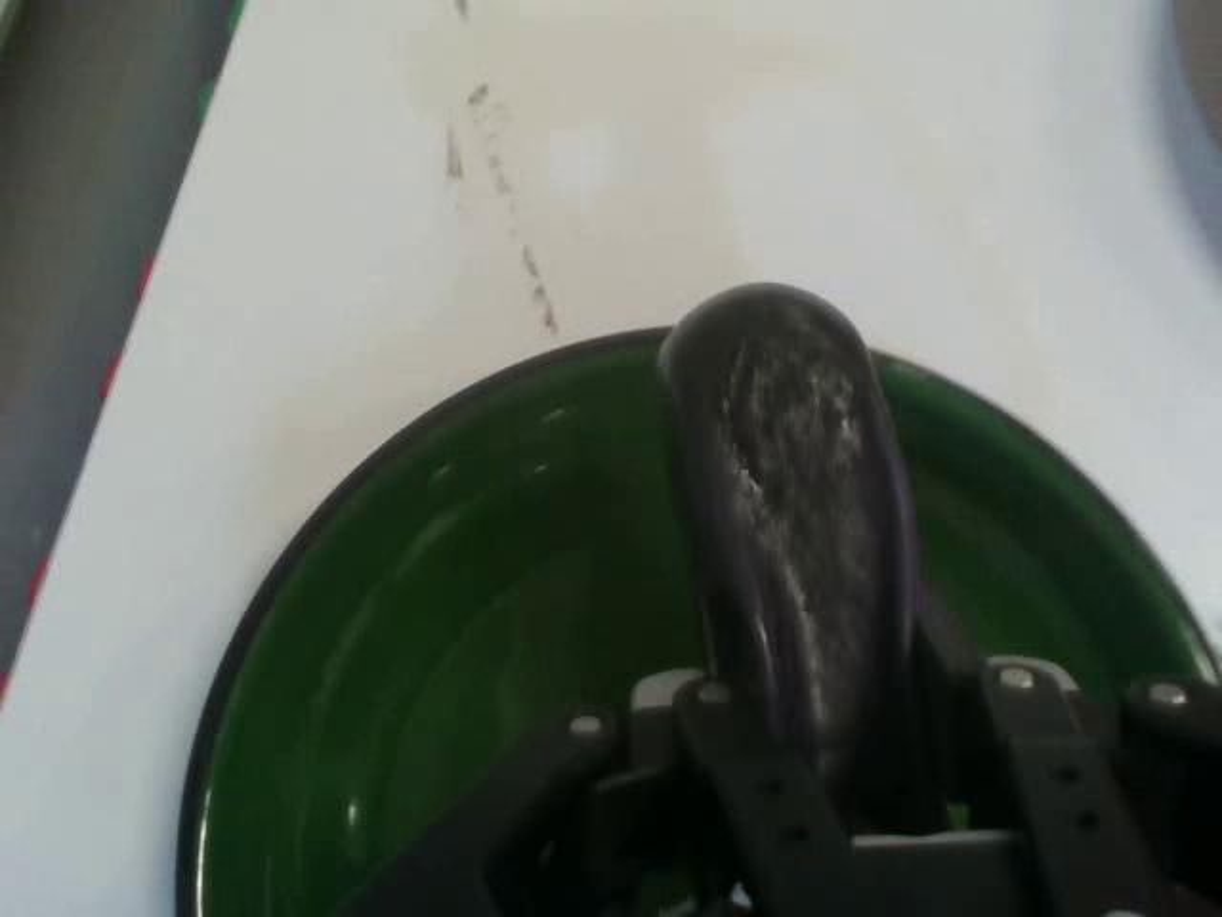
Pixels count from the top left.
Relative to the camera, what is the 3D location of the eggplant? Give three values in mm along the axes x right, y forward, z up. (27, 165, -8)
